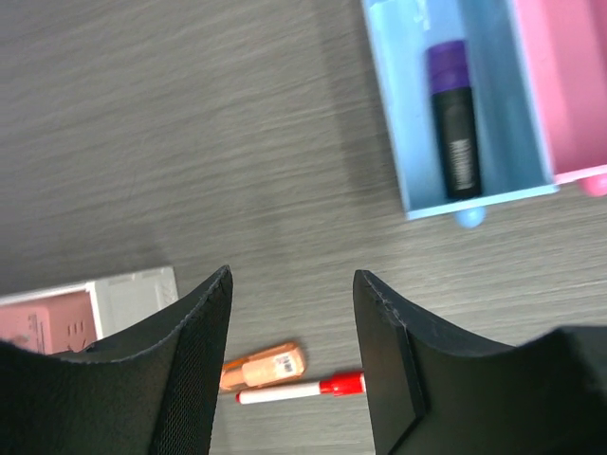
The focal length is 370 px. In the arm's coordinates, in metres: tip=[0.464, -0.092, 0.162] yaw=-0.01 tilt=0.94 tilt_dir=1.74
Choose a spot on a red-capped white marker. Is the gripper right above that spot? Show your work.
Red-capped white marker: pixel (342, 383)
Where the gripper would land: (341, 260)
Gap right in the image ≈ 0.002 m
Gap up in the image ≈ -0.092 m
Image right, in the arm's axes = (cos(yaw), sin(yaw)) = (cos(-0.01), sin(-0.01)) = (1.000, -0.010)
Image up, in the arm's axes = (-sin(yaw), cos(yaw)) = (0.010, 1.000)
Move = gap right × image right + gap up × image up = 0.002 × (1.000, -0.010) + (-0.092) × (0.010, 1.000) = (0.001, -0.092) m
Goal = tip + move = (0.464, -0.092) + (0.001, -0.092) = (0.465, -0.184) m
Distance to move = √(0.001² + (-0.092)²) = 0.092 m
Lined up (within 0.02 m)? 0.092 ≥ 0.02, so no
